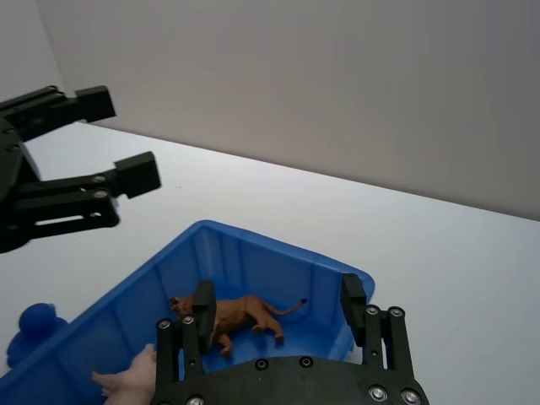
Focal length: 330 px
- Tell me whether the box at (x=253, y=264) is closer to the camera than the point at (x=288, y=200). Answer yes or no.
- yes
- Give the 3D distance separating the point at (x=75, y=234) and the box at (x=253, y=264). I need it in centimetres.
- 27.7 cm
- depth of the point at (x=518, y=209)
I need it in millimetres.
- 440 mm
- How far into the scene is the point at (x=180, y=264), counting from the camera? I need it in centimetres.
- 31.0 cm
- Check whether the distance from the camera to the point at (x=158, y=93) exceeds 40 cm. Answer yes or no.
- yes
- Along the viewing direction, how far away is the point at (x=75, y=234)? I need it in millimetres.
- 442 mm
